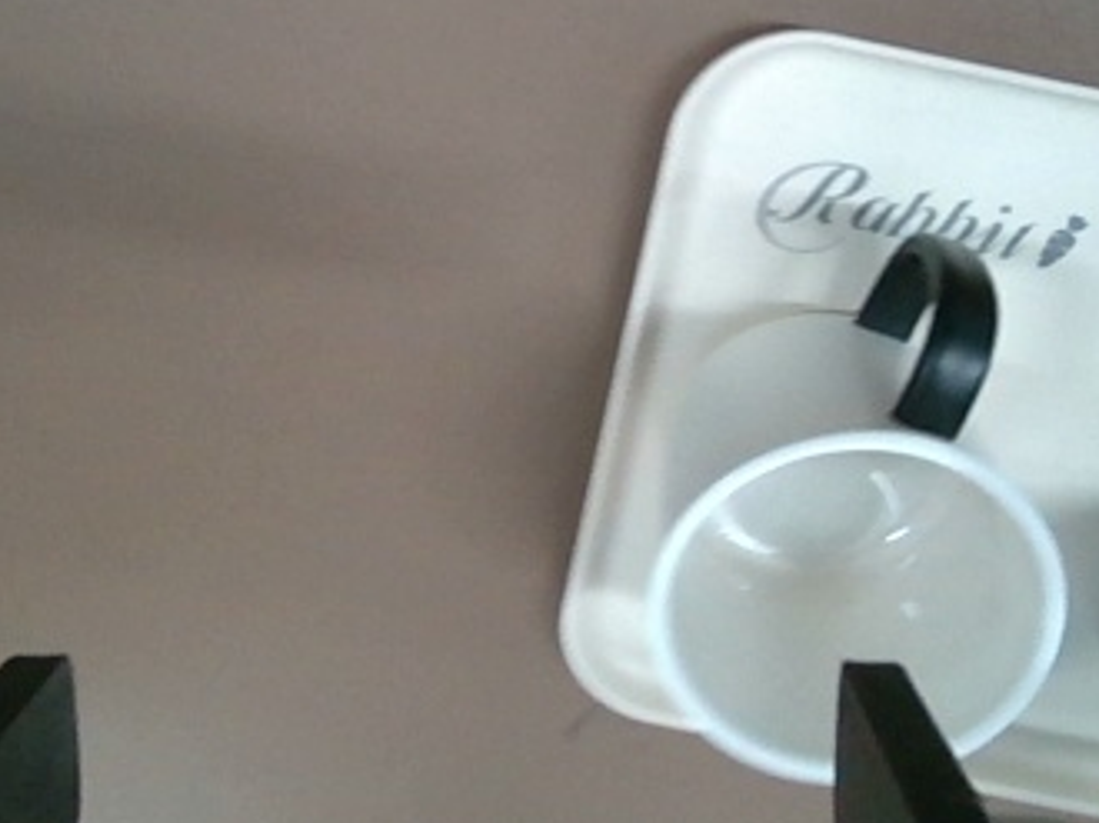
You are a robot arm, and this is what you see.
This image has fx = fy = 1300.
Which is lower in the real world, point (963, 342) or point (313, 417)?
Point (313, 417)

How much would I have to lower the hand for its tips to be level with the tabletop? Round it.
8 inches

